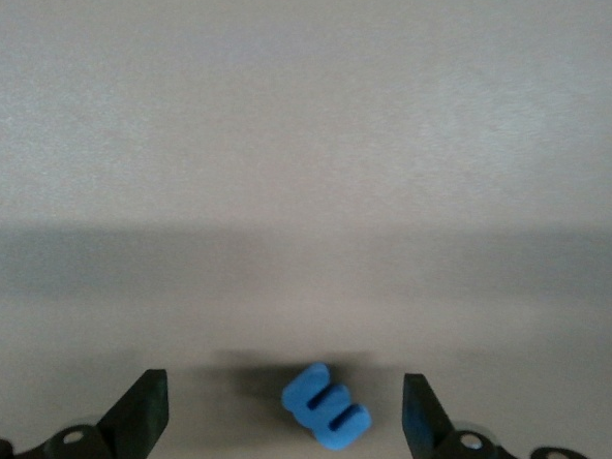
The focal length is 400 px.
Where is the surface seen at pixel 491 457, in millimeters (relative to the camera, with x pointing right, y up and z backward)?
(46, -57, -96)

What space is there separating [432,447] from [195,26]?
0.171m

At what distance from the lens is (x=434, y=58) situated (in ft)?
0.537

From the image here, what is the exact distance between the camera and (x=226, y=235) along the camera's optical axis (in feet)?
0.551

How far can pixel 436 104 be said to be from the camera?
0.165 m

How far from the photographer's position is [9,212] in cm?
16.5

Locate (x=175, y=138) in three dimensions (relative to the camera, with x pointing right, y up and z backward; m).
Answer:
(-0.053, 0.037, -0.164)

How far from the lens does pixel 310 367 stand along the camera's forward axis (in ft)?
0.562

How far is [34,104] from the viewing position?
0.532ft

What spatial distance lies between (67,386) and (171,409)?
0.150 ft

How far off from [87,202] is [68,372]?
0.075 meters

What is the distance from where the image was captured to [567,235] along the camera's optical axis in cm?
17.1

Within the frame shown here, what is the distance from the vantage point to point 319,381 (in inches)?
6.57

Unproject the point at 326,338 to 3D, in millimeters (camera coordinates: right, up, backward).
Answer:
(9, -47, -172)

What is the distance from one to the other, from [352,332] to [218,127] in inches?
4.04

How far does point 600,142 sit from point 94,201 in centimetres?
21.3

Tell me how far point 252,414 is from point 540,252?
0.144 meters

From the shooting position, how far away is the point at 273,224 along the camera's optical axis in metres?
0.168
